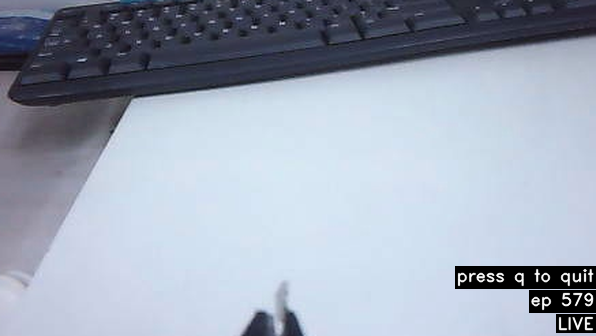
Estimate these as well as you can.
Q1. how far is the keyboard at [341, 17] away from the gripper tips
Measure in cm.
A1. around 34.3cm

